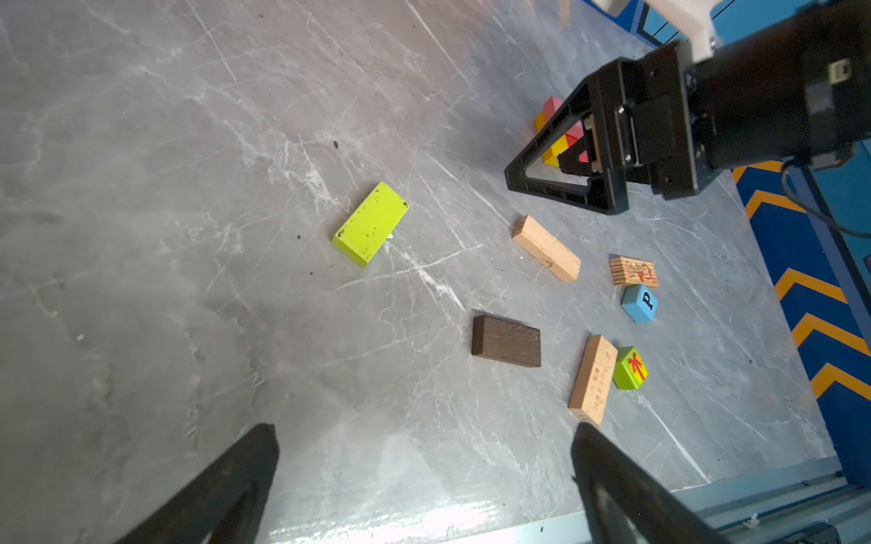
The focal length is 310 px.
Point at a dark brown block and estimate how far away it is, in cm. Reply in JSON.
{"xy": [503, 341], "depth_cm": 24.7}
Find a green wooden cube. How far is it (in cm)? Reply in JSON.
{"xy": [630, 371], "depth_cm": 29.1}
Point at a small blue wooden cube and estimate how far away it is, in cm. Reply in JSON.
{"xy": [639, 303], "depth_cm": 33.0}
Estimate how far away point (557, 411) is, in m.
0.267
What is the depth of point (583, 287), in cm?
32.8
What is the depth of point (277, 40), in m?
0.258
